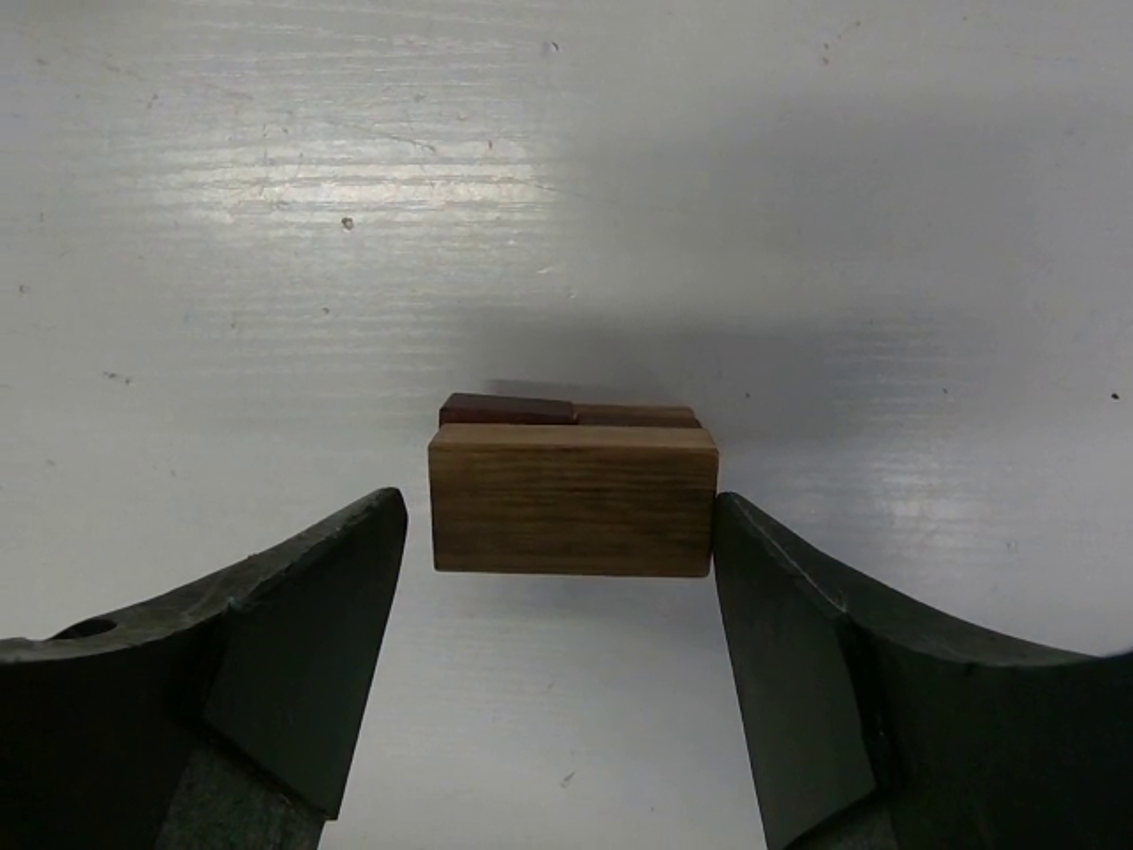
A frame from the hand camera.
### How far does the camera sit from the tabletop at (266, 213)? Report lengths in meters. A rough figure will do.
0.17 meters

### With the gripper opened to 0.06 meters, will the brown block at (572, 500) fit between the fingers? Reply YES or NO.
YES

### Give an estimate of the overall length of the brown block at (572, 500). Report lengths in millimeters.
58 millimeters

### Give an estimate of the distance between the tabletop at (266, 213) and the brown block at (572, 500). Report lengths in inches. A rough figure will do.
4 inches

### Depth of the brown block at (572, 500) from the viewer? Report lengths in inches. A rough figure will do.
6 inches

